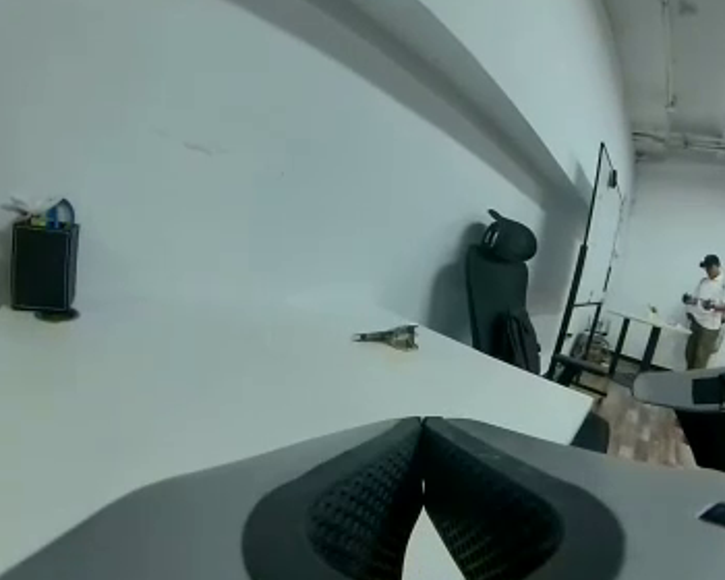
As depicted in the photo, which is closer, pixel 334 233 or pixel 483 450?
pixel 483 450

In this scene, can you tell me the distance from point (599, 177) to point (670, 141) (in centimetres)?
344.1

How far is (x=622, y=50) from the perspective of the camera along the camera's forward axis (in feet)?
5.954

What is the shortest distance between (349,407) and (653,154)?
5.589m

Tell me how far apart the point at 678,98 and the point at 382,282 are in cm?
417.0

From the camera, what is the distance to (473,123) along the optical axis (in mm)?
1006

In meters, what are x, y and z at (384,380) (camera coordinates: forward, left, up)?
(0.466, -0.031, -0.137)

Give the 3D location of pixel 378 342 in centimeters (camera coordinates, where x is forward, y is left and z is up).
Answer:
(62.7, -3.0, -10.6)

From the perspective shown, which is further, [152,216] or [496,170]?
[496,170]

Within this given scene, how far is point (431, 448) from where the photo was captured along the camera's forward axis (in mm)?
97

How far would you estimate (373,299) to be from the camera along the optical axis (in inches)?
37.02

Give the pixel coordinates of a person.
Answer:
(707,307)

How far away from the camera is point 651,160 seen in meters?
3.246

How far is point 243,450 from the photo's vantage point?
26.7 centimetres

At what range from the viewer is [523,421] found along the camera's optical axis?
0.382 metres

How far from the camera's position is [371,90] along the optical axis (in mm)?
721

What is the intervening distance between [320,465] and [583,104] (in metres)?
2.110

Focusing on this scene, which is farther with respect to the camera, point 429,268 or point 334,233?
point 429,268
